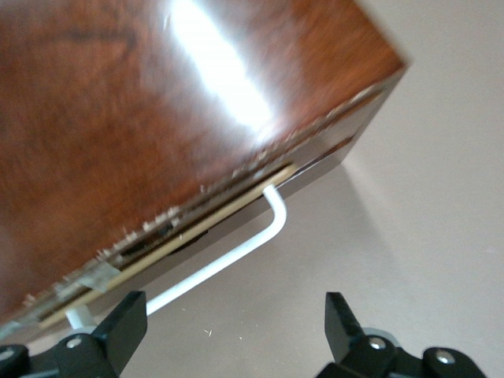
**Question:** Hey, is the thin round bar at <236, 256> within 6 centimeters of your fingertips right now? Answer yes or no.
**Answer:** Yes

